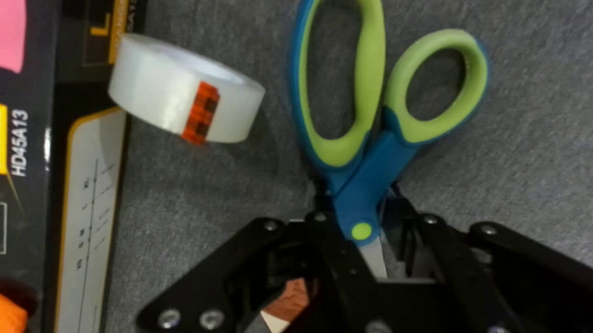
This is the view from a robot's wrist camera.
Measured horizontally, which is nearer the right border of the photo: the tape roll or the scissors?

The scissors

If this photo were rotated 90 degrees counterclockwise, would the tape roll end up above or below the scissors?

Below

